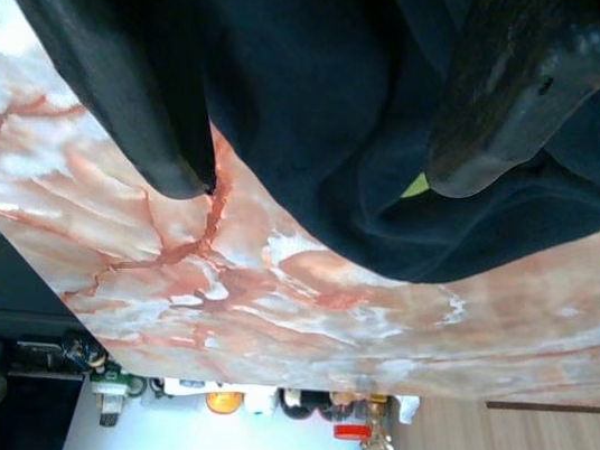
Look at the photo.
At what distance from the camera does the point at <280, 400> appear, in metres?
1.149m
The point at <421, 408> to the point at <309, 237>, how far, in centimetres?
89.1cm
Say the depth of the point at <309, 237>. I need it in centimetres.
29.0cm
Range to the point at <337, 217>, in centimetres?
19.4cm
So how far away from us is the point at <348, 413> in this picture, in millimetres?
1144mm
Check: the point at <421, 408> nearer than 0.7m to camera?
nope
